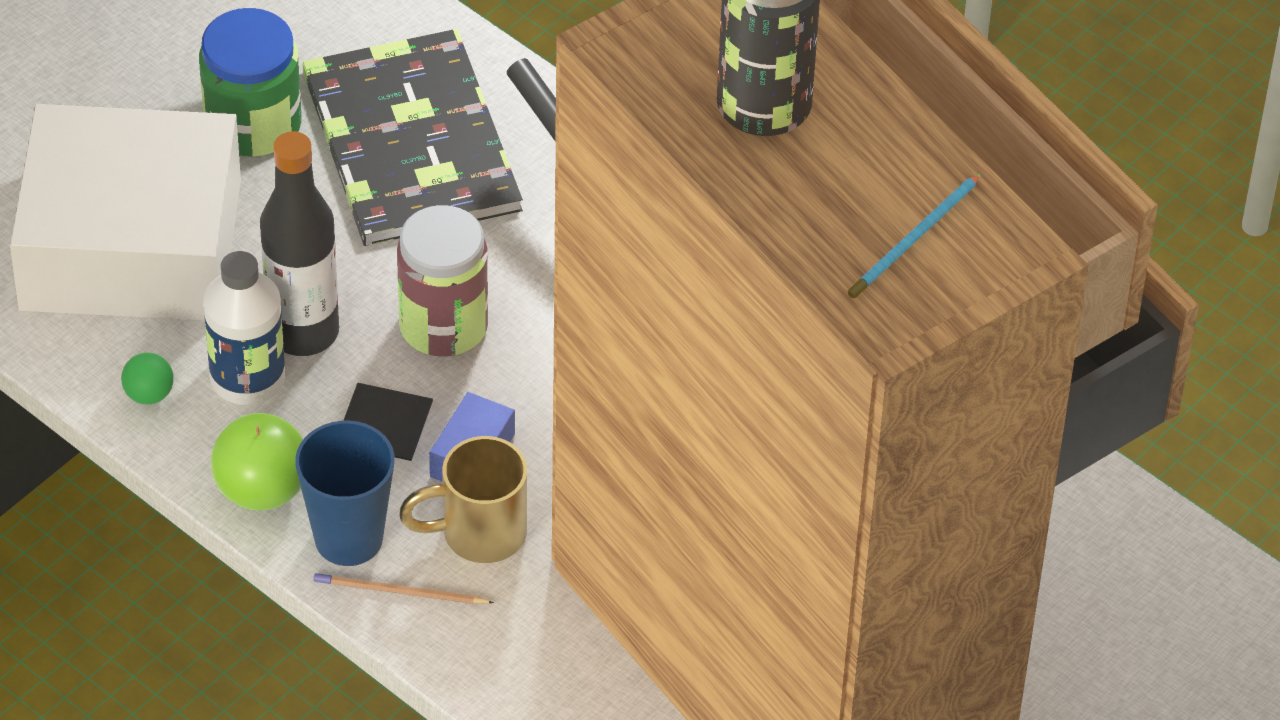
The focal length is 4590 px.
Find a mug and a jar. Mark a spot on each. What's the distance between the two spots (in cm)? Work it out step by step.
Mug: at (478, 500), depth ≈ 360.9 cm
Jar: at (442, 281), depth ≈ 372.0 cm
Difference in the image plane ≈ 17.7 cm
Depth difference = 372.0 − 360.9 = 11.1 cm
Total distance = √(difference in the image plane² + depth difference²) = √(17.7² + 11.1²) = 20.9 cm
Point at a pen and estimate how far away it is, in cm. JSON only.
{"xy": [912, 237], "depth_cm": 307.2}
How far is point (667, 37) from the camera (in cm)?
319.0
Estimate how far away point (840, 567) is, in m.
3.196
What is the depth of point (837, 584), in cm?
321.4
